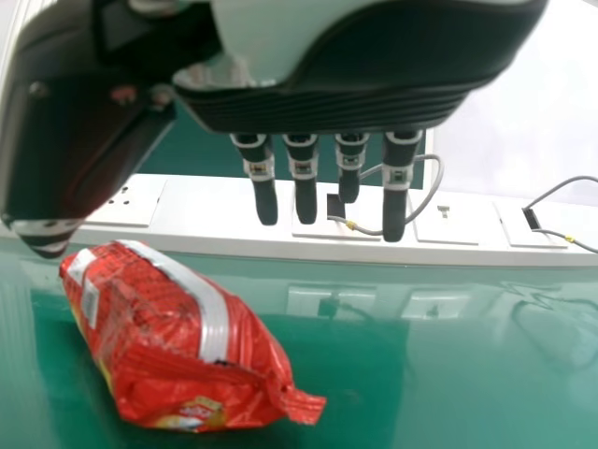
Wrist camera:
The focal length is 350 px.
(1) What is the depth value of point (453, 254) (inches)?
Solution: Estimated at 16.5 in.
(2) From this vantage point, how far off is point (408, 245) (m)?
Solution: 0.408 m, roughly.
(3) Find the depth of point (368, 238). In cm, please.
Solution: Estimated at 39.9 cm.
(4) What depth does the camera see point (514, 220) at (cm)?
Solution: That's 47.3 cm.
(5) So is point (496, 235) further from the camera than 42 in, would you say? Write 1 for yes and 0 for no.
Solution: 0
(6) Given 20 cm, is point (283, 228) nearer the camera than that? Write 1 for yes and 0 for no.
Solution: 0
